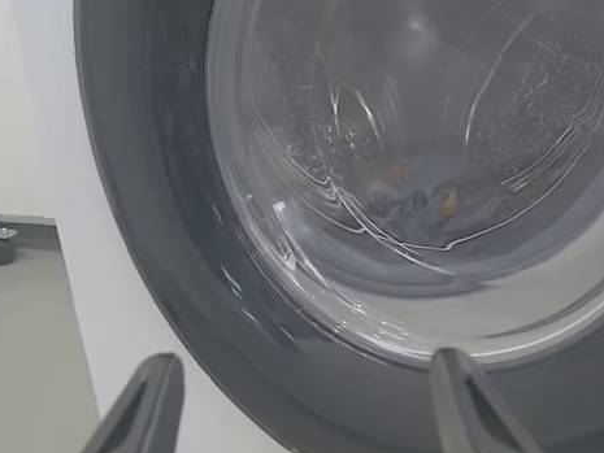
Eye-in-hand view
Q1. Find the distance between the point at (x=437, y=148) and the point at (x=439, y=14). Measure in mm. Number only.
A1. 90

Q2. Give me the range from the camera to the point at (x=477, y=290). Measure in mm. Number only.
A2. 462

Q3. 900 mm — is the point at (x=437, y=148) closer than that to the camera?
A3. Yep

